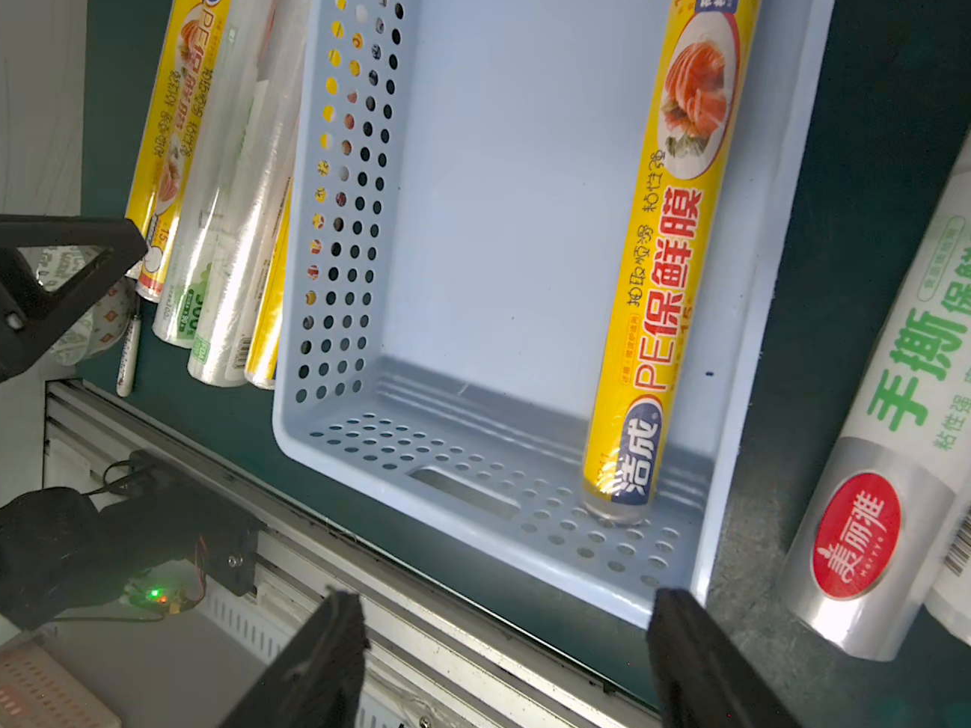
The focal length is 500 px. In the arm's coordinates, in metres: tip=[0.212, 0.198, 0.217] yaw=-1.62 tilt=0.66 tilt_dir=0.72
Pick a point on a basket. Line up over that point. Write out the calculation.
Basket: pixel (467, 164)
Where the gripper would land: (662, 451)
Error right in the picture ≈ -0.125 m
Error up in the picture ≈ 0.157 m
Picture right, in the arm's axes = (cos(yaw), sin(yaw)) = (cos(-1.62), sin(-1.62)) = (-0.049, -0.999)
Picture up, in the arm's axes = (-sin(yaw), cos(yaw)) = (0.999, -0.049)
Move = error right * picture right + error up * picture up = -0.125 * (-0.049, -0.999) + 0.157 * (0.999, -0.049) = (0.163, 0.117) m
Goal = tip + move = (0.212, 0.198) + (0.163, 0.117) = (0.375, 0.315) m
Length of the move = sqrt(0.163^2 + 0.117^2) = 0.201 m
Lined up to begin with (within 0.02 m)? 0.201 >= 0.02, so no
